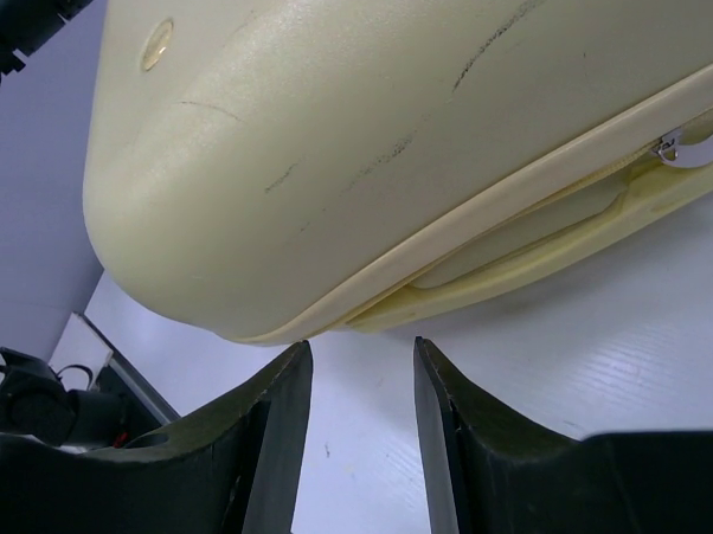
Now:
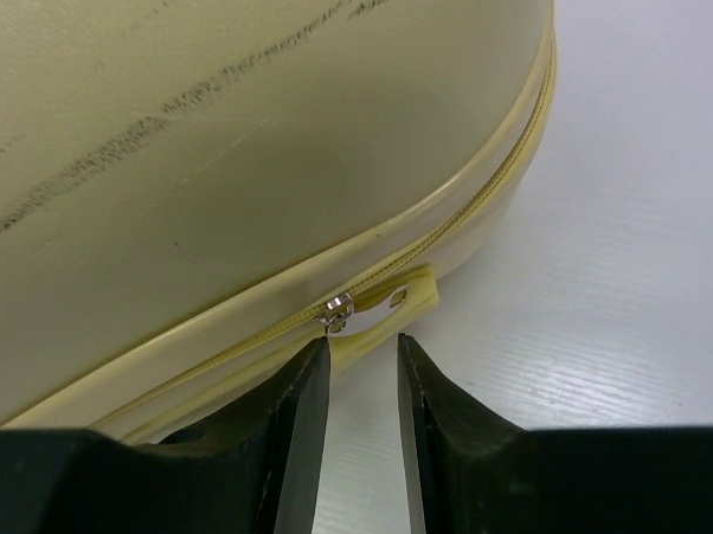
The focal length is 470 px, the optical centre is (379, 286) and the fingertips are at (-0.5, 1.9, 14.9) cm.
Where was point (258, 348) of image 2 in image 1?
[605, 179]
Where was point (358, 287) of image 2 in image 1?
[703, 115]
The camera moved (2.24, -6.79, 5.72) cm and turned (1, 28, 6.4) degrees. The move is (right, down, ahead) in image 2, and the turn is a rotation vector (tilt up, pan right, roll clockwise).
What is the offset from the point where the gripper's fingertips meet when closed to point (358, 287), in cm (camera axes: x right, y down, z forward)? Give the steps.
Same point in image 1: (703, 115)
Lens distortion: small
With the camera's turn undone = (703, 115) rotated by (-1, -28, -6.4) degrees = (417, 134)
Shift in y = 134 - 287 = -153 px
Pixels from centre = 134 - 286 = -152 px
Depth = (focal length × move down - pixels from centre × move ahead) / shift = (470 × (-6.79) - (-152) × 5.72) / (-153) = (-3191.3 - (-869.44)) / (-153) = -2321.86 / (-153) = 15.2 cm
Right of the camera = (x - centre x) × depth / focal length = (358 - 379) × 15.2 / 470 = -0.7 cm
Down from the camera = (y - centre y) × depth / focal length = (287 - 286) × 15.2 / 470 = 0.0 cm
From the fingertips = (right, down, depth) - fingertips = (-0.7, 0.0, 15.2) - (-0.5, 1.9, 14.9) = (-0.2, -1.9, 0.3) cm
Between the fingers? no
